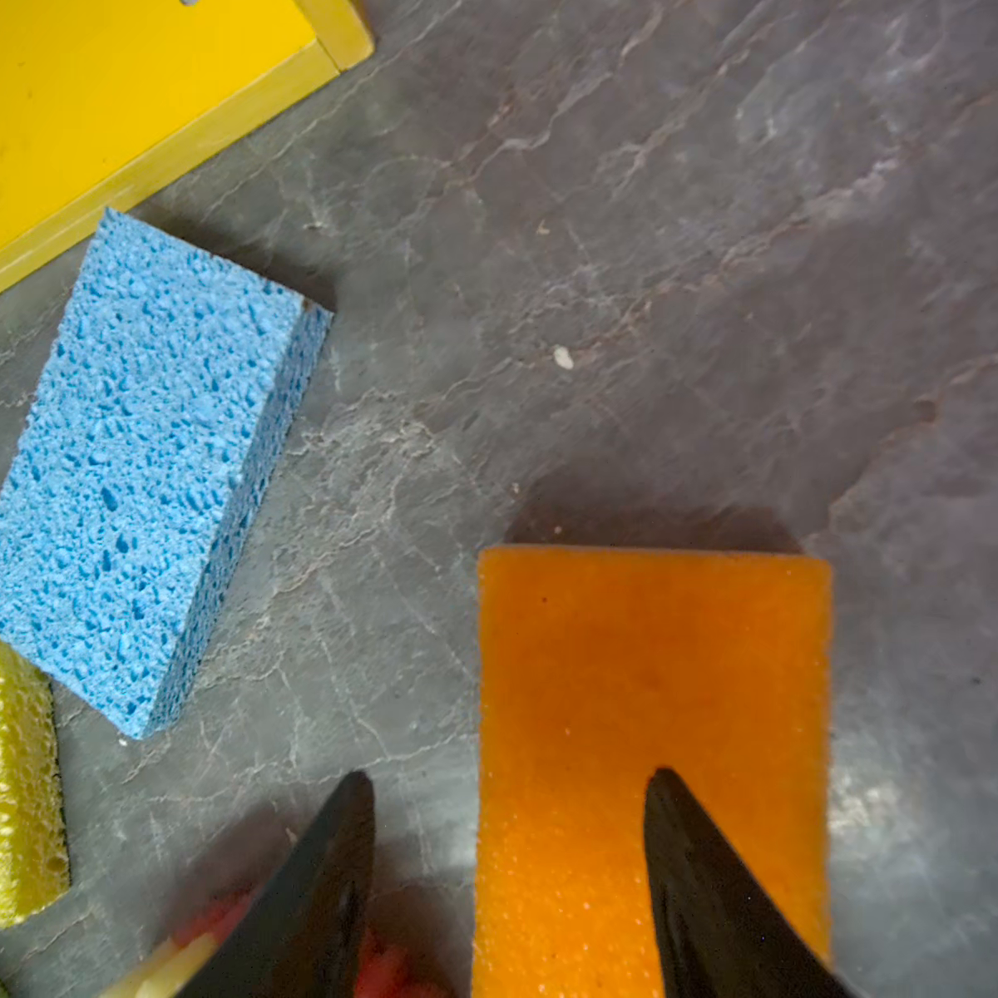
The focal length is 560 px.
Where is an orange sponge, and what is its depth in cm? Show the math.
Location: (651, 658)
Edge pixels: (479, 771), (827, 776)
Size in pixels = sqrt((827 - 479)**2 + (776 - 771)**2) = 348 px
Real size ~ 6.8 cm
Distance from the camera = focal length * real size / size in pixels = 560 * 6.8 / 348 = 10.9 cm
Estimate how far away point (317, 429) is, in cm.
15.7
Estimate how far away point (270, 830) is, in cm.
15.3
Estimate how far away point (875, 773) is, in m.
0.12
